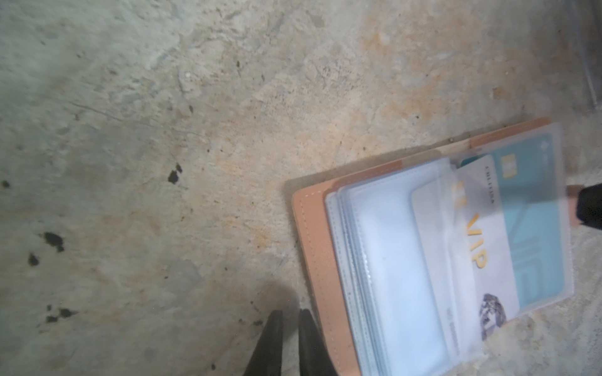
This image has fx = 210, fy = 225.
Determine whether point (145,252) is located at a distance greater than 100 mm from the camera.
No.
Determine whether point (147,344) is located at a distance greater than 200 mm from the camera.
No.
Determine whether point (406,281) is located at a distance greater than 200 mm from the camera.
No.
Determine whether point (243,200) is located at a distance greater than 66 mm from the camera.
Yes.
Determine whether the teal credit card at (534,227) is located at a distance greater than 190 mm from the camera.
No.
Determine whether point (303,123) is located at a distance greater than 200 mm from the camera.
No.
